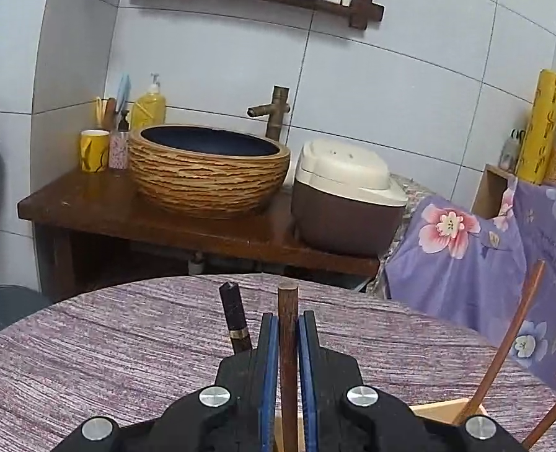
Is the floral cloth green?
No, the floral cloth is purple.

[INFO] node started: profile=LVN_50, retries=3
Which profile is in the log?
The profile in the log is LVN_50.

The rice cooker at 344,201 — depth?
68.4 cm.

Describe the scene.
A round table with a streaky purplish-grey top stands in front of a dark wooden counter against a white tiled wall. The counter holds a ridged tan basin, a white-and-brown appliance, a yellow cup and some bottles, and a purple floral cloth hangs at the right. In the foreground, dark gripper fingers are around an upright brown stick.

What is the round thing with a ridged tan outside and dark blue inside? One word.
Basin

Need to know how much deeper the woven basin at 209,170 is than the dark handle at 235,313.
56.1 cm.

